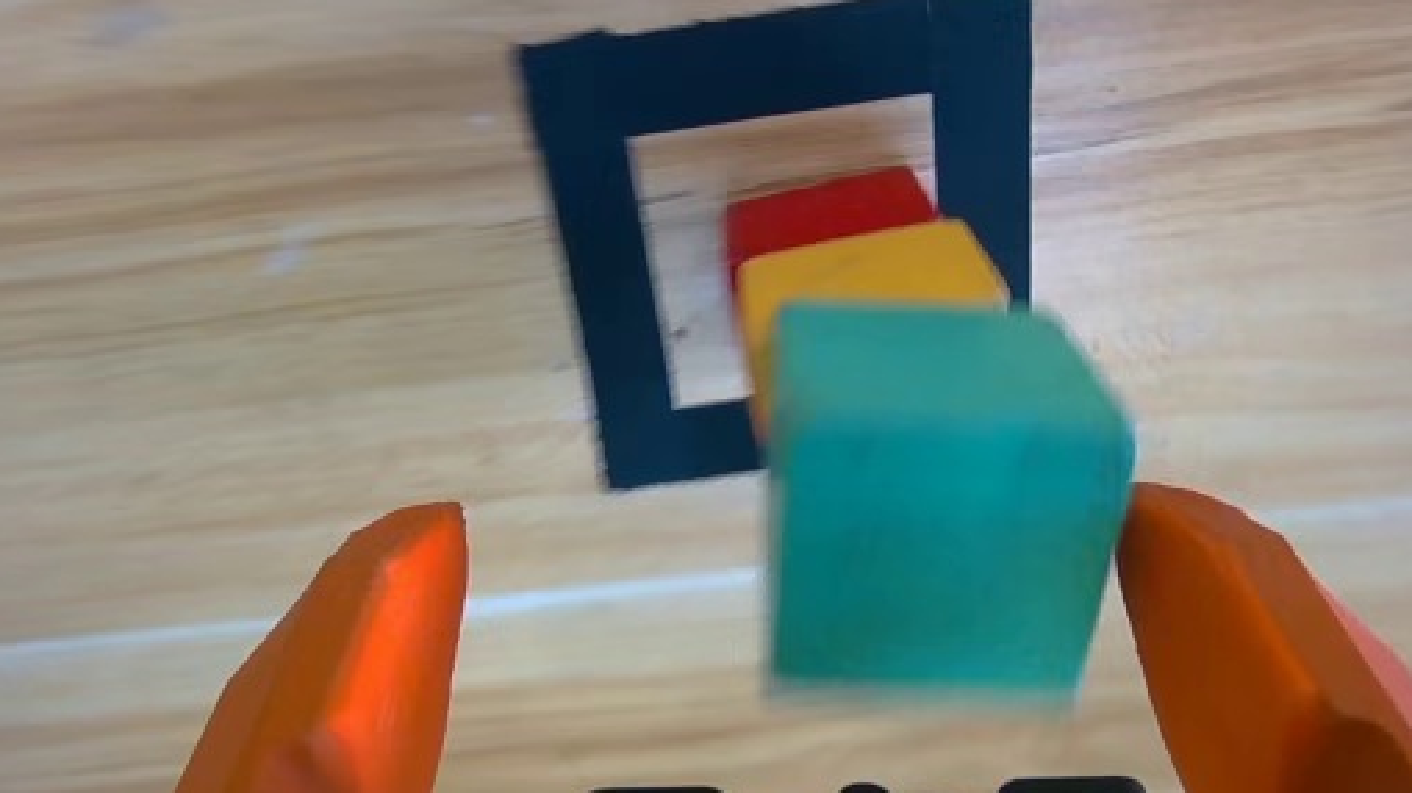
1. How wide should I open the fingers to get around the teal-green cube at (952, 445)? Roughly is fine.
4 centimeters
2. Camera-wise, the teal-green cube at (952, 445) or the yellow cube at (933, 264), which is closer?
the teal-green cube
